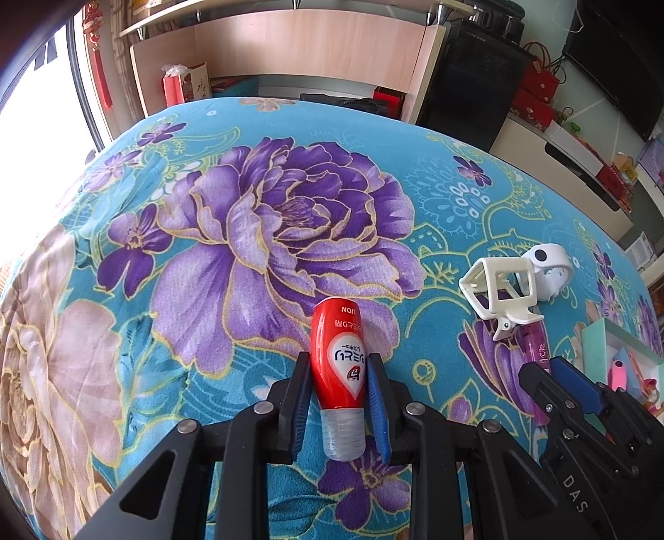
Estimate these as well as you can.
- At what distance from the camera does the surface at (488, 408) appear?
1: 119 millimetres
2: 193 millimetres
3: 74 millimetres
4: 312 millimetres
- 1
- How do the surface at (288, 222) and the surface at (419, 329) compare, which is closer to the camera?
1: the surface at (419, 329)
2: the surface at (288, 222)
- 1
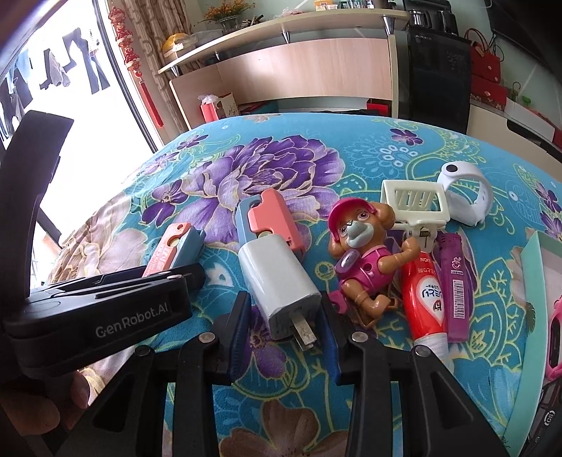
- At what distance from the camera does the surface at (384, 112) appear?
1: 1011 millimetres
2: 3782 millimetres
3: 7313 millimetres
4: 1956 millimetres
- 1
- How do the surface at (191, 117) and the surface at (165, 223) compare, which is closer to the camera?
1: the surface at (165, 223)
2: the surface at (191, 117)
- 1
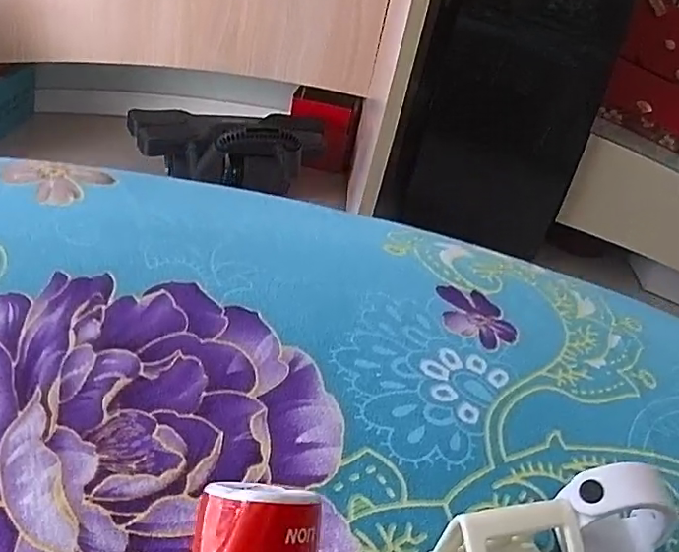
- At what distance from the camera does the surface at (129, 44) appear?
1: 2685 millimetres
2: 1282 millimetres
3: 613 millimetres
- 2
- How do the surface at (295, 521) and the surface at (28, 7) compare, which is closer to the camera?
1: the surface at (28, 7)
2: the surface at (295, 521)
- 2
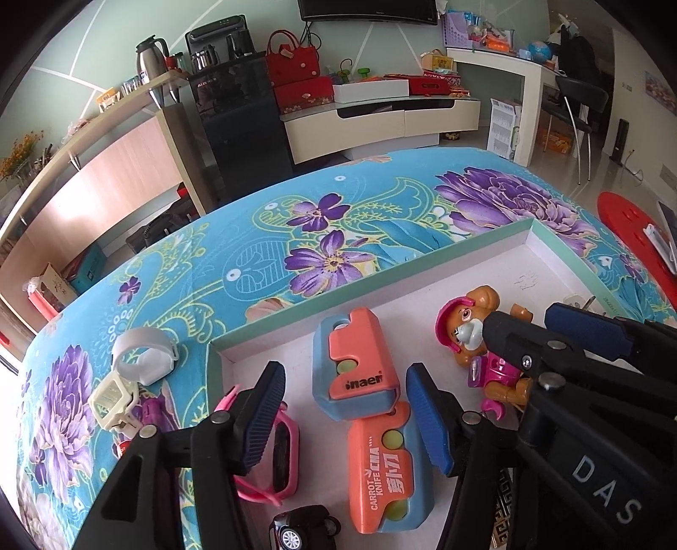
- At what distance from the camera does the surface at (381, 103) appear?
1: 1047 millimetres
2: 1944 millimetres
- 1
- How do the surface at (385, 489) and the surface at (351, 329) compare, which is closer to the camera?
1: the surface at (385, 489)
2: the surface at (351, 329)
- 1
